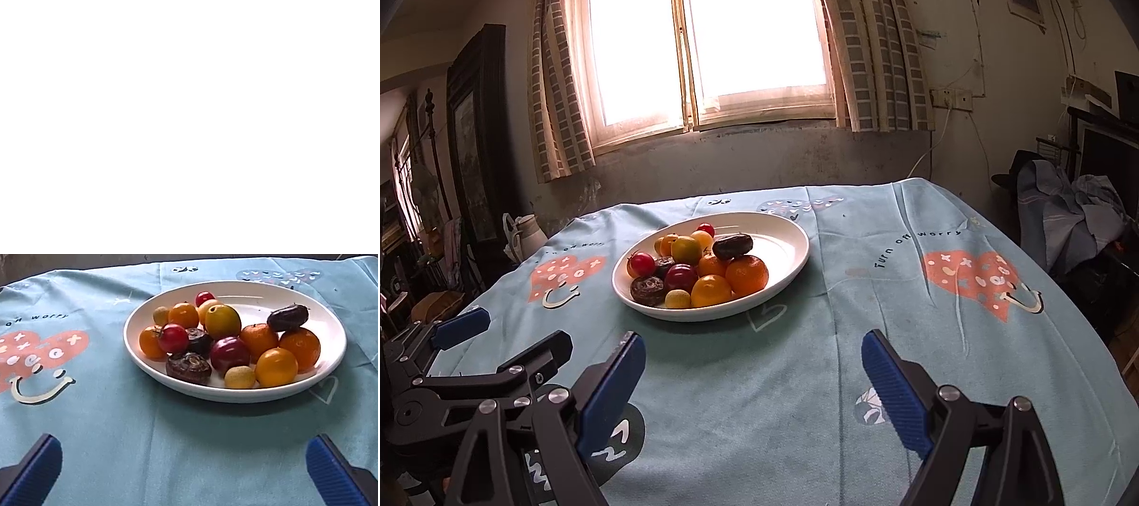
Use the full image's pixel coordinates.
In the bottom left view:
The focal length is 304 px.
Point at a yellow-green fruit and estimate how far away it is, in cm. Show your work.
Position in the image: (222, 323)
Edges: (202, 323), (239, 316)
Size in the image = sqrt((239 - 202)**2 + (323 - 316)**2) = 38 px
Physical size ~ 4.0 cm
Distance = focal length * physical size / size in the image = 304 * 4.0 / 38 = 32.0 cm
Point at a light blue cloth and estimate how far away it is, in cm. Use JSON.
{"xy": [109, 431], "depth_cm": 25.6}
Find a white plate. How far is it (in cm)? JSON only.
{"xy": [324, 325], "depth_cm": 35.2}
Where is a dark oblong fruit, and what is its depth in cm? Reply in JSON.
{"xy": [288, 318], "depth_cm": 28.1}
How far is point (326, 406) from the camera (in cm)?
26.3
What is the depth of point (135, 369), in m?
0.323
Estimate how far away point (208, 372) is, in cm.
28.8
